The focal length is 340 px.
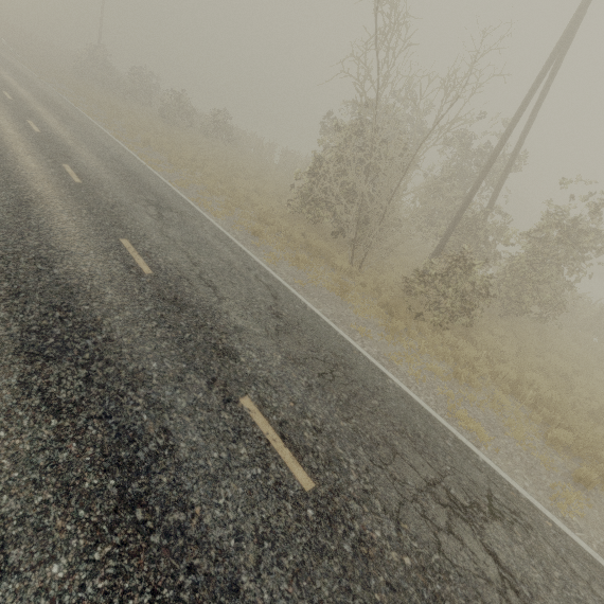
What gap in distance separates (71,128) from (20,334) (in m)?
15.6

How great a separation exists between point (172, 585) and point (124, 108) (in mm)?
32874

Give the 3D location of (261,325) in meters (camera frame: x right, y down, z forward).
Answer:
(-0.91, 0.52, 7.68)

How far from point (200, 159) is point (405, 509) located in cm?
1970

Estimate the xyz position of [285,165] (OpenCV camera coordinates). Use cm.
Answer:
(-135, -1142, 2797)

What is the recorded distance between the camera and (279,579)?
379 cm

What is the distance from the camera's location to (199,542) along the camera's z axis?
12.7 feet

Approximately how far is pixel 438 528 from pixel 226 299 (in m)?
5.93

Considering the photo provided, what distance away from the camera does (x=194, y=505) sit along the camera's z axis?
4.14 meters

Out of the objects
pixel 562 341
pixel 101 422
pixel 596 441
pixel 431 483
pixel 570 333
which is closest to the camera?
pixel 101 422

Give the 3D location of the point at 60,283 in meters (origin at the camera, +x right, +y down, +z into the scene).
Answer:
(-4.70, -0.38, 6.72)

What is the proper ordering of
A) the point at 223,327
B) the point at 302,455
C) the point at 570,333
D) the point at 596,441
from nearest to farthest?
1. the point at 302,455
2. the point at 223,327
3. the point at 596,441
4. the point at 570,333

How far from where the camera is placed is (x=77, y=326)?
19.4ft

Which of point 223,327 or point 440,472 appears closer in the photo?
point 440,472

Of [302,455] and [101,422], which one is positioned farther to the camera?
[302,455]

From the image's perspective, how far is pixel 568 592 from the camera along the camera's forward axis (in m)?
4.76

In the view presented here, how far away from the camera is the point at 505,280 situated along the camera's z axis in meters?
12.9

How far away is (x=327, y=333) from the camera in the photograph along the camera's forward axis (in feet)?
27.8

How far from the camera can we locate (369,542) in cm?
441

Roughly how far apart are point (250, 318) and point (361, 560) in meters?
4.90

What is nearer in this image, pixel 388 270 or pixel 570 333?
pixel 388 270

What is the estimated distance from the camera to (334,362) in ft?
24.5

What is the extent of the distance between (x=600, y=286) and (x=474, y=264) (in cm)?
3408
